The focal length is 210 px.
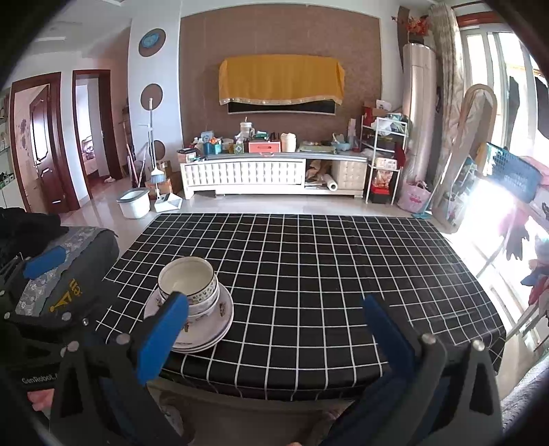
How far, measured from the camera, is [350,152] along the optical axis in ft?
5.90

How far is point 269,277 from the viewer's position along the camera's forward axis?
1.635ft

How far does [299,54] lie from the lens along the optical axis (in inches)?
57.42

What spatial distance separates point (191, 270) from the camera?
0.36 metres

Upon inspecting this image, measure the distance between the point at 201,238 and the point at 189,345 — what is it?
0.39 meters

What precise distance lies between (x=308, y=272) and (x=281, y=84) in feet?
5.97

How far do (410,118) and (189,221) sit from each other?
2.03 metres

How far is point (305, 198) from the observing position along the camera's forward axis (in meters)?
1.91

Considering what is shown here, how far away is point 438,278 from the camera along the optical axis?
1.500 feet

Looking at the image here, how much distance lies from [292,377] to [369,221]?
60.6 cm

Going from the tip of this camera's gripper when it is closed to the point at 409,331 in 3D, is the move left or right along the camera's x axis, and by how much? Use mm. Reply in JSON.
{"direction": "right", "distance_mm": 59}

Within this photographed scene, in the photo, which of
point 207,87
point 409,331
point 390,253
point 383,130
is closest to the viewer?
point 409,331

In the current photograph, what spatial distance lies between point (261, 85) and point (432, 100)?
164.5cm

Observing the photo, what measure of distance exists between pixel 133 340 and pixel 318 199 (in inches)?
76.04

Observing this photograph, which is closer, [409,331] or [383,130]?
[409,331]

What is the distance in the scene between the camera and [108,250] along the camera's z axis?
701mm

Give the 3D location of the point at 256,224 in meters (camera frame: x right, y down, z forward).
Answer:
(-0.065, -0.030, 0.703)

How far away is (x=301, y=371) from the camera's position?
300mm

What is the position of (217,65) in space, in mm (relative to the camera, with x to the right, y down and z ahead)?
(-572, -1658, 1523)

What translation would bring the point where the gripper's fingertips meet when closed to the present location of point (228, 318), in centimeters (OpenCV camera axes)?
(-8.6, 11.6, 21.6)

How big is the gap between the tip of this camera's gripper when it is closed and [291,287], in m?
0.35

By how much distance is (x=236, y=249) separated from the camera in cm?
58.7

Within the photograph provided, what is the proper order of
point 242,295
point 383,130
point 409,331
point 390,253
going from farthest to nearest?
point 383,130 → point 390,253 → point 242,295 → point 409,331

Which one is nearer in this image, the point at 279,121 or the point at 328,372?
the point at 328,372

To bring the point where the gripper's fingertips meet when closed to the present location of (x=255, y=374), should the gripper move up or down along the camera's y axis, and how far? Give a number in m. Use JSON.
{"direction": "down", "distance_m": 0.201}

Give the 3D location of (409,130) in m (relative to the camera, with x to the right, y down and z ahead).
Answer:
(1.259, -0.961, 1.505)

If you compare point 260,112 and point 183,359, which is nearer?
point 183,359
